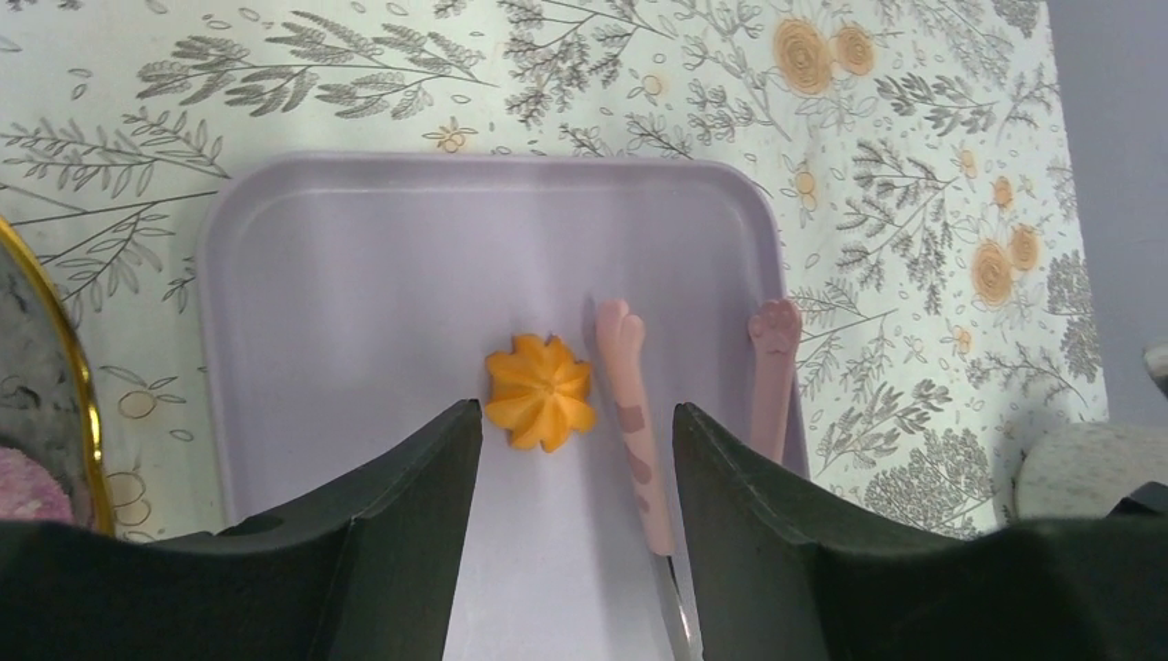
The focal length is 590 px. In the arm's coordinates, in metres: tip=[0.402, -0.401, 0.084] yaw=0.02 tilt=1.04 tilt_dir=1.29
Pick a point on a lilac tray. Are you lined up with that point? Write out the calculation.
Lilac tray: at (383, 258)
Going straight down, the gripper lands at: (498, 407)
Error right in the picture ≈ -0.039 m
Error up in the picture ≈ 0.050 m
Picture right, in the arm's axes = (cos(yaw), sin(yaw)) = (cos(0.02), sin(0.02)) = (1.000, 0.020)
Picture up, in the arm's axes = (-sin(yaw), cos(yaw)) = (-0.020, 1.000)
Move = error right * picture right + error up * picture up = -0.039 * (1.000, 0.020) + 0.050 * (-0.020, 1.000) = (-0.040, 0.049) m
Goal = tip + move = (0.402, -0.401) + (-0.040, 0.049) = (0.362, -0.352) m
Length of the move = sqrt((-0.040)^2 + 0.049^2) = 0.063 m
Lined up (within 0.02 m)? 0.063 >= 0.02, so no
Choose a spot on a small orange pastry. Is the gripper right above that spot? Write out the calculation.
Small orange pastry: at (537, 406)
Going straight down, the gripper lands at: (498, 407)
Error right in the picture ≈ 0.013 m
Error up in the picture ≈ 0.000 m
Picture right, in the arm's axes = (cos(yaw), sin(yaw)) = (cos(0.02), sin(0.02)) = (1.000, 0.020)
Picture up, in the arm's axes = (-sin(yaw), cos(yaw)) = (-0.020, 1.000)
Move = error right * picture right + error up * picture up = 0.013 * (1.000, 0.020) + 0.000 * (-0.020, 1.000) = (0.013, 0.000) m
Goal = tip + move = (0.402, -0.401) + (0.013, 0.000) = (0.415, -0.401) m
Length of the move = sqrt(0.013^2 + 0.000^2) = 0.013 m
Lined up (within 0.02 m)? 0.013 < 0.02, so yes
